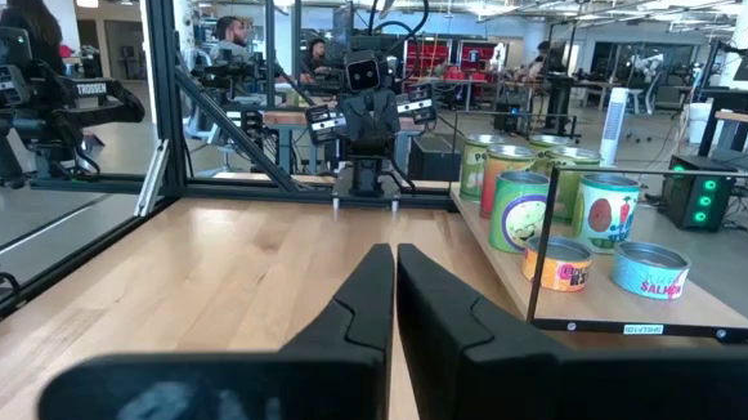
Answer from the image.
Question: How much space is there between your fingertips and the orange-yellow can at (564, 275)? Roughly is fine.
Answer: Something like 14 in.

